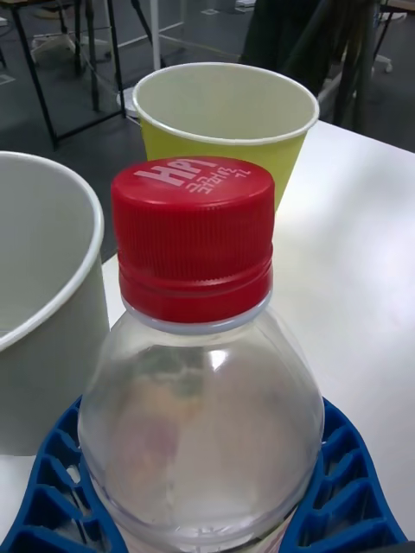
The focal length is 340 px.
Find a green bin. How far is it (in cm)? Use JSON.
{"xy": [226, 130], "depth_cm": 49.1}
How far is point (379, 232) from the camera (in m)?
0.590
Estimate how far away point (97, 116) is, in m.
2.362
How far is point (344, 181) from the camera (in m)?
0.691
